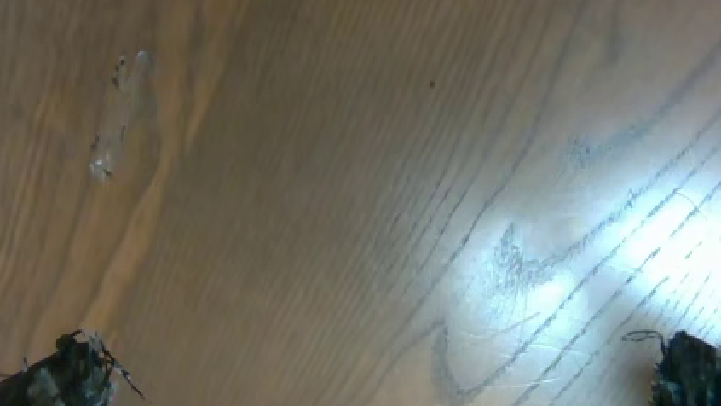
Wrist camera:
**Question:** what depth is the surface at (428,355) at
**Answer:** 13.5 inches.

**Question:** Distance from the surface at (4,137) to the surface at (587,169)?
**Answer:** 13.1 inches.

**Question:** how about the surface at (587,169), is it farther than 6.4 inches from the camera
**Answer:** Yes.

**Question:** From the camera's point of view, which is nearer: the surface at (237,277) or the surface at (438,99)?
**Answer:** The surface at (438,99).

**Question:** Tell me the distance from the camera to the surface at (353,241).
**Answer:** 12.7 inches.

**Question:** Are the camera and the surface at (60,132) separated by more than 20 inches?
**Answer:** No.

